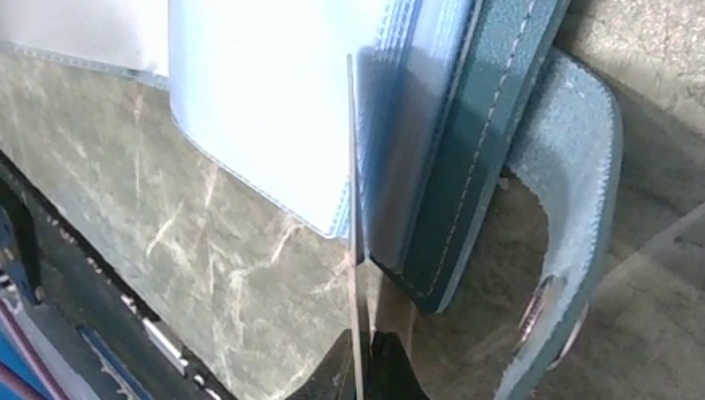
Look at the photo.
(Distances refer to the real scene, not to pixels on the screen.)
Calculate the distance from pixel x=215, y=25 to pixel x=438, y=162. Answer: 0.057 m
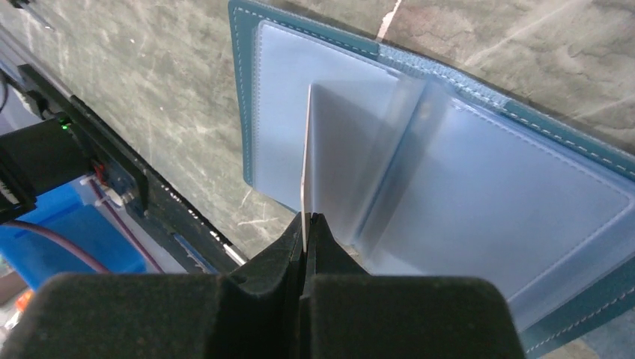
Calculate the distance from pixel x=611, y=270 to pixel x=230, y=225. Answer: 0.222 m
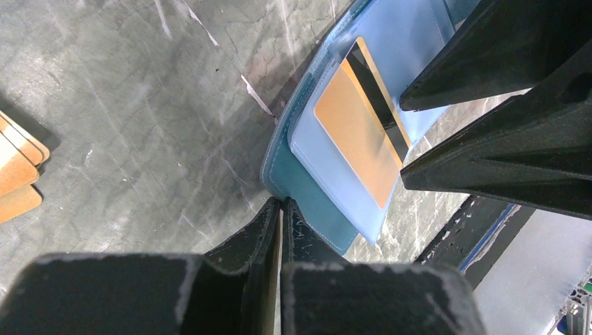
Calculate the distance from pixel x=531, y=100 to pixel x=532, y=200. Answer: 0.050 m
